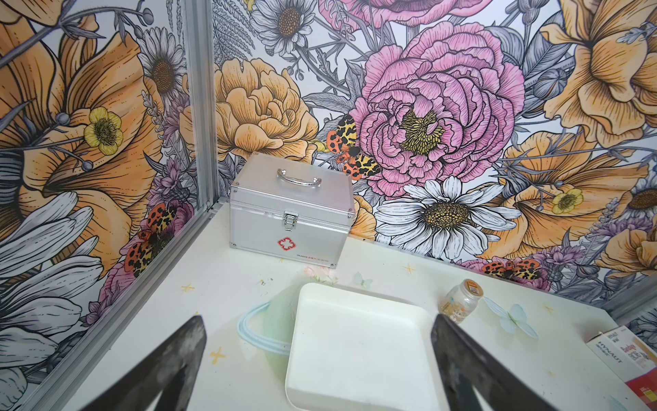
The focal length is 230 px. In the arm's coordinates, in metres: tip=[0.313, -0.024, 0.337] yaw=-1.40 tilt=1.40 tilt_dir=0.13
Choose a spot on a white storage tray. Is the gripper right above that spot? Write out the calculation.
White storage tray: pixel (361, 354)
Going straight down, the gripper lands: below the image
Gap right in the image: about 0.145 m
Gap up in the image: about 0.130 m
Image right, in the arm's axes = (cos(yaw), sin(yaw)) = (cos(-1.40), sin(-1.40)) = (0.170, -0.985)
Image up, in the arm's axes = (-sin(yaw), cos(yaw)) = (0.985, 0.170)
Move = gap right * image right + gap up * image up = 0.145 * (0.170, -0.985) + 0.130 * (0.985, 0.170) = (0.153, -0.121) m
New position = tip + move = (0.313, -0.024) + (0.153, -0.121) = (0.466, -0.145) m
Distance to move = sqrt(0.153^2 + (-0.121)^2) = 0.195 m
Lined up (within 0.02 m)? 0.195 >= 0.02, so no
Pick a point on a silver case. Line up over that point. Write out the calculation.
Silver case: pixel (268, 199)
Going straight down, the gripper lands: below the image
Gap right in the image: about -0.067 m
Gap up in the image: about 0.319 m
Image right, in the arm's axes = (cos(yaw), sin(yaw)) = (cos(-1.40), sin(-1.40)) = (0.170, -0.985)
Image up, in the arm's axes = (-sin(yaw), cos(yaw)) = (0.985, 0.170)
Move = gap right * image right + gap up * image up = -0.067 * (0.170, -0.985) + 0.319 * (0.985, 0.170) = (0.303, 0.120) m
New position = tip + move = (0.313, -0.024) + (0.303, 0.120) = (0.616, 0.096) m
Distance to move = sqrt(0.303^2 + 0.120^2) = 0.326 m
Lined up to begin with (within 0.02 m)? 0.326 >= 0.02, so no
